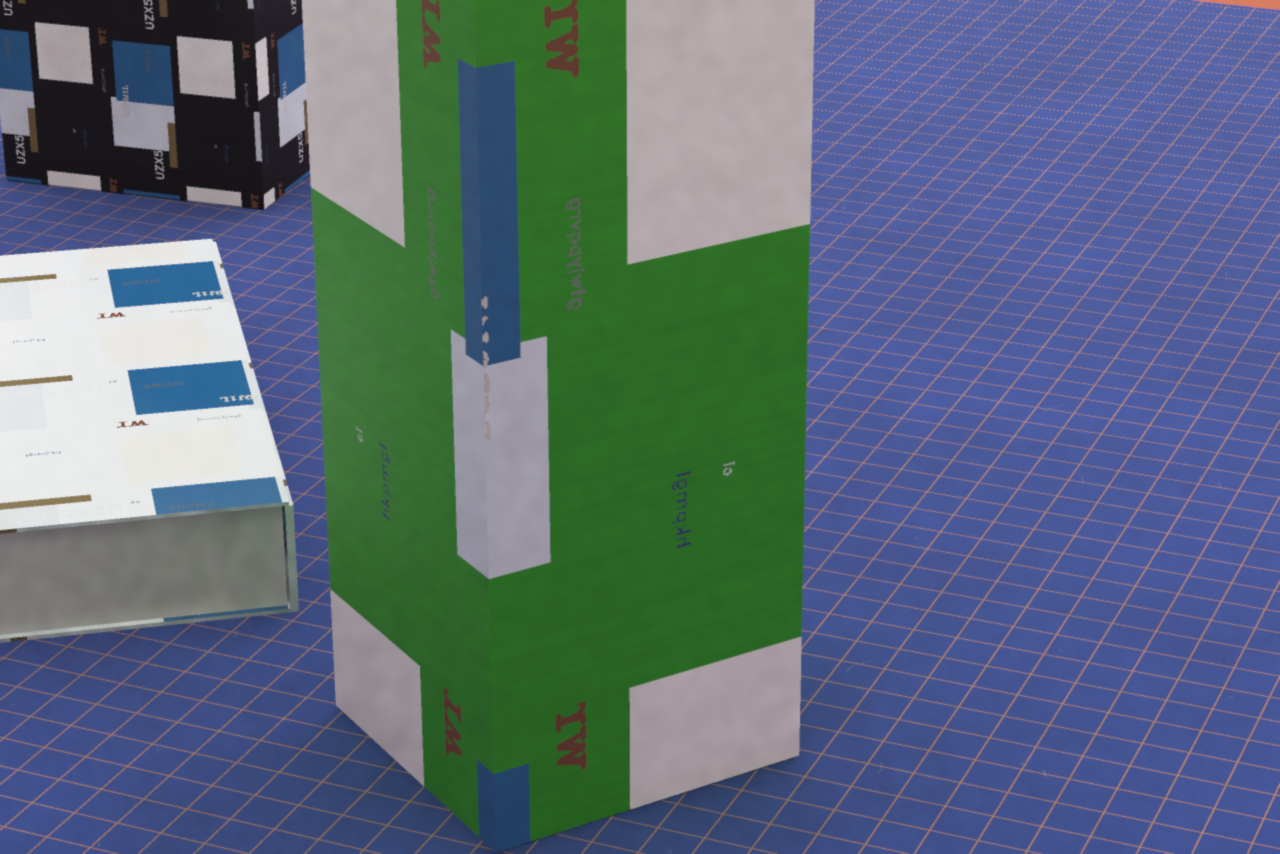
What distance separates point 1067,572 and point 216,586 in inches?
8.16

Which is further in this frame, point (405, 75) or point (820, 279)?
point (820, 279)

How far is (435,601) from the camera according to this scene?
64.5 cm

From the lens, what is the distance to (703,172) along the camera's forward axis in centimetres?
61.4

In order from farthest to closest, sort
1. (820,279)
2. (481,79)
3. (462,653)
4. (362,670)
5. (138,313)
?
(820,279) → (138,313) → (362,670) → (462,653) → (481,79)

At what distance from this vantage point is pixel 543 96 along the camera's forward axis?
0.588 metres

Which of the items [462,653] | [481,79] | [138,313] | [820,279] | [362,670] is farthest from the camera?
[820,279]

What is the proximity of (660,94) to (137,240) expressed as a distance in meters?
0.412

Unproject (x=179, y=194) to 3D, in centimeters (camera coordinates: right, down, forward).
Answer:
(-14.9, -7.5, 101.2)

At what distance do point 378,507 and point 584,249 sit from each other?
87 mm

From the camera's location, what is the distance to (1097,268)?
956 millimetres

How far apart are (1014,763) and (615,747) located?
0.300 feet

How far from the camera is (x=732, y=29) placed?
606 mm

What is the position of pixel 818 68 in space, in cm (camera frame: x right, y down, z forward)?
(6.5, -13.1, 114.2)

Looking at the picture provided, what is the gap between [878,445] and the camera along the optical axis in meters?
0.836

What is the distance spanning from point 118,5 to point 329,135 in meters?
0.373

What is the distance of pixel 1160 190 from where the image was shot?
102.0 cm

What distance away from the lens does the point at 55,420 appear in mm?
780

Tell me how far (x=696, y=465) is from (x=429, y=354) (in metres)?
0.061

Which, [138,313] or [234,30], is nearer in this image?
[138,313]

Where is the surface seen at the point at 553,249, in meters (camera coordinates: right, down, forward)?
(-0.017, -0.034, 0.601)

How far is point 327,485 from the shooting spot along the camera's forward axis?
26.81 inches
